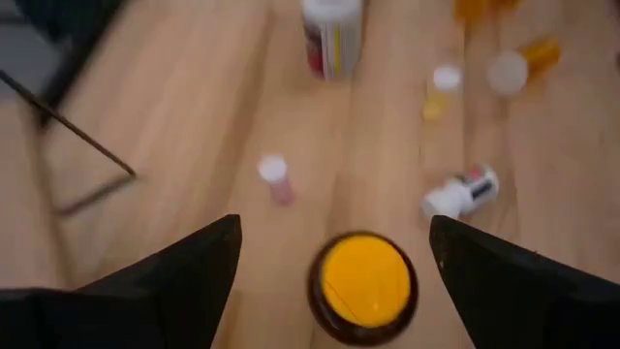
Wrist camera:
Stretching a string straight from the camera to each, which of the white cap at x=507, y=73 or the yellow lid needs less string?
the yellow lid
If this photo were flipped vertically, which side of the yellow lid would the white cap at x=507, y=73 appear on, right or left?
right
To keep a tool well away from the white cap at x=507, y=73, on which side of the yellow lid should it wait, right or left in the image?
left
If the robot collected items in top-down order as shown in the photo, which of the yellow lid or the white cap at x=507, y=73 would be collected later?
the yellow lid
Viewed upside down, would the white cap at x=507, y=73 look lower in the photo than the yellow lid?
yes
